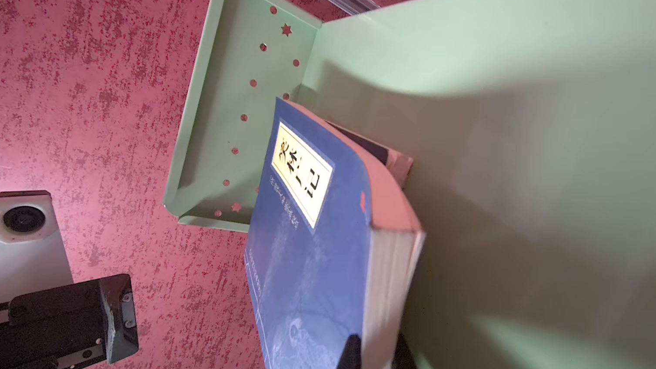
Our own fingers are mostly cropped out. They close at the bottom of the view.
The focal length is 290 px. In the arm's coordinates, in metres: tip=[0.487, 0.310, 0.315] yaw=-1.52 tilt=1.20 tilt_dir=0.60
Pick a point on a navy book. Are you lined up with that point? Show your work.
Navy book: at (337, 236)
Where the gripper would land if lowered vertically: (419, 351)
Error right in the picture ~ -0.010 m
Error up in the picture ~ 0.038 m
Picture right, in the arm's axes = (cos(yaw), sin(yaw)) = (cos(-1.52), sin(-1.52)) = (0.051, -0.999)
Picture up, in the arm's axes = (-sin(yaw), cos(yaw)) = (0.999, 0.051)
Move = error right * picture right + error up * picture up = -0.010 * (0.051, -0.999) + 0.038 * (0.999, 0.051) = (0.037, 0.012) m
New position = tip + move = (0.487, 0.310) + (0.037, 0.012) = (0.524, 0.322) m
Distance to move = sqrt(0.037**2 + 0.012**2) = 0.039 m
Lined up (within 0.02 m)? 0.039 >= 0.02, so no
